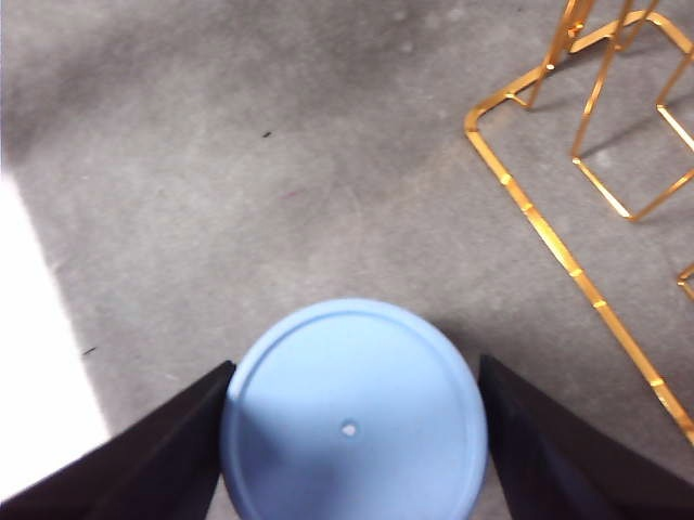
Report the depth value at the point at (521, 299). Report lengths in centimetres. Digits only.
24.6
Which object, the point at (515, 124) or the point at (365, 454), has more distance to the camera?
point at (515, 124)
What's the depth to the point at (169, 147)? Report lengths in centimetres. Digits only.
29.9
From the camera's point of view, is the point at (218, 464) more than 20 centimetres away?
no
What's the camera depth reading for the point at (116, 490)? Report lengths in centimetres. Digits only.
7.1
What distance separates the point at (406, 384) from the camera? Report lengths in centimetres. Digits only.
10.1
